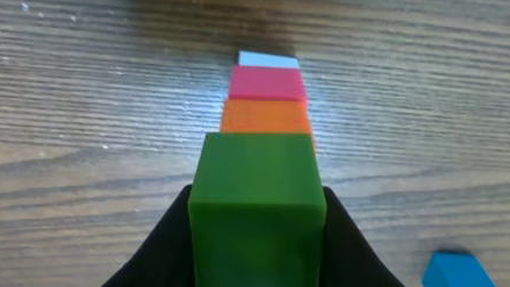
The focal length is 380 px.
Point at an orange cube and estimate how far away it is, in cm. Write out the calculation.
Location: (268, 116)
Endpoints: (222, 115), (308, 117)
Size in the image = √((308 - 222)² + (117 - 115)²) = 86 px
Actual size ≈ 2.5 cm
Depth = focal length × actual size / size in the image = 380 × 2.5 / 86 = 11.0 cm
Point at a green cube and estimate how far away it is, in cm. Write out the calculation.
Location: (258, 203)
Endpoints: (189, 214), (324, 214)
Size in the image = 324 - 189 = 135 px
Actual size ≈ 2.7 cm
Depth = focal length × actual size / size in the image = 380 × 2.7 / 135 = 7.6 cm
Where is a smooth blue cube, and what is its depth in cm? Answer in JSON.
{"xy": [457, 278], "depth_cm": 20.6}
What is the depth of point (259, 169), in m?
0.084
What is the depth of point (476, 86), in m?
0.179
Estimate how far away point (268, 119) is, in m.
0.108
